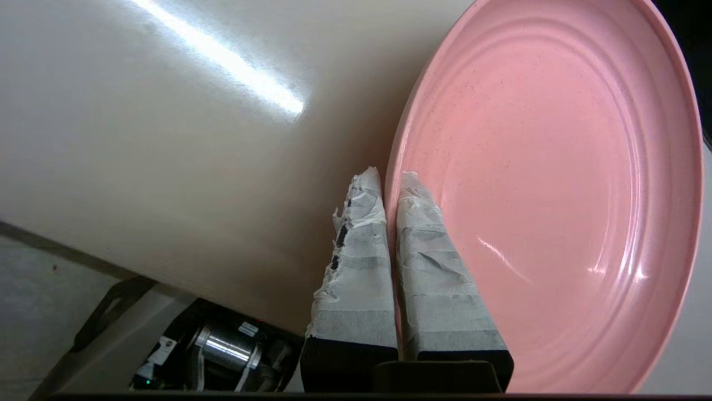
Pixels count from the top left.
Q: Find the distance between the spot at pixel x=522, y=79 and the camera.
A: roughly 16cm
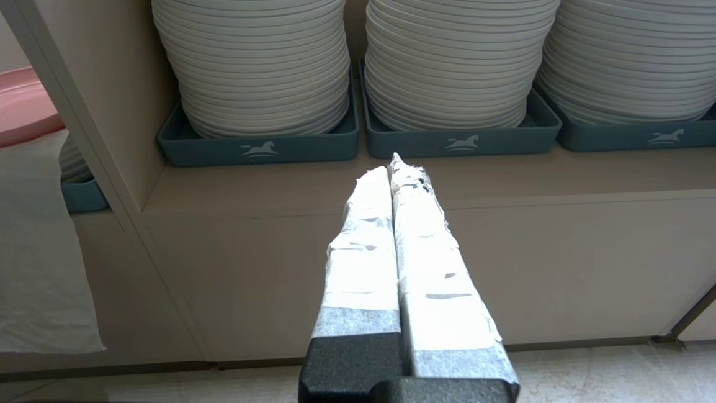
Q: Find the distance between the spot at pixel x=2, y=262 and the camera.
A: roughly 47cm
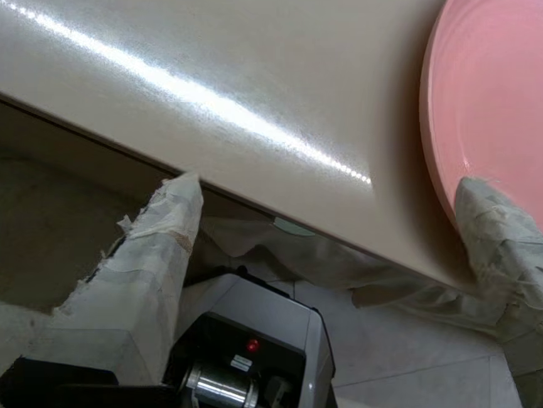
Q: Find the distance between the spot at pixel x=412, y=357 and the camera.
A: roughly 114cm
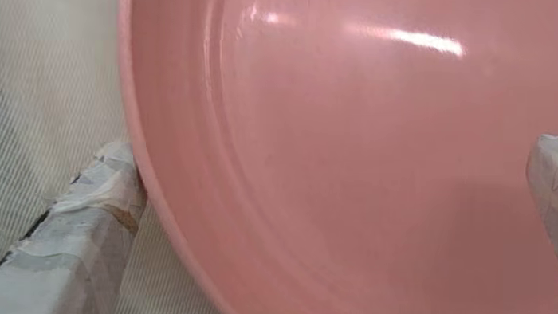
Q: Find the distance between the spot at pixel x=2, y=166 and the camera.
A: roughly 13cm
